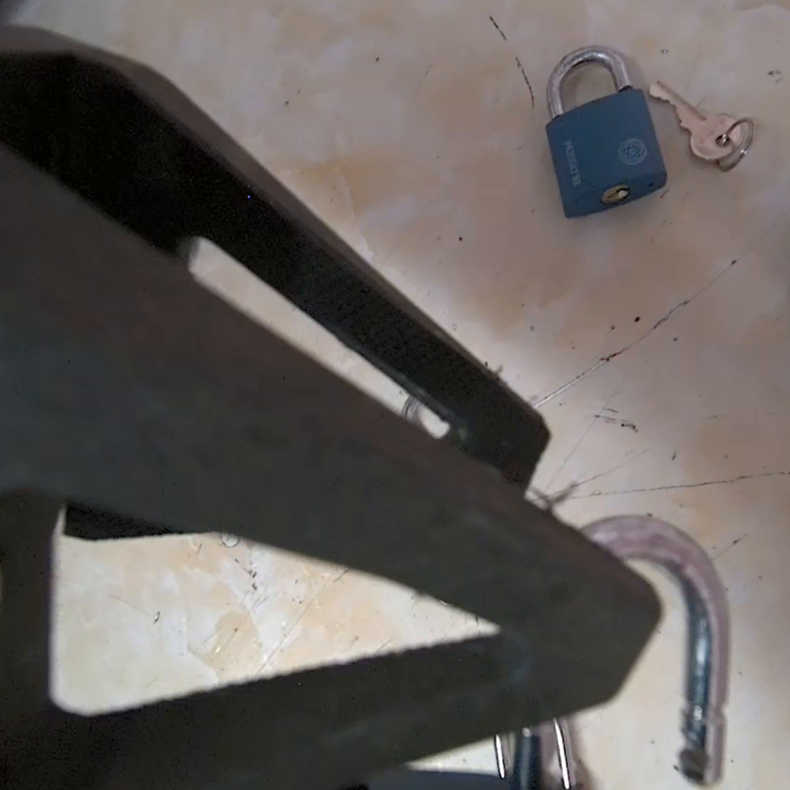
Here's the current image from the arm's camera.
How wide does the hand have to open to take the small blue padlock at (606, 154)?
3.7 centimeters
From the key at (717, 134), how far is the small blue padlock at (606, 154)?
4.2 centimeters
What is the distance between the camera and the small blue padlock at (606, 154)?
24.1 centimeters
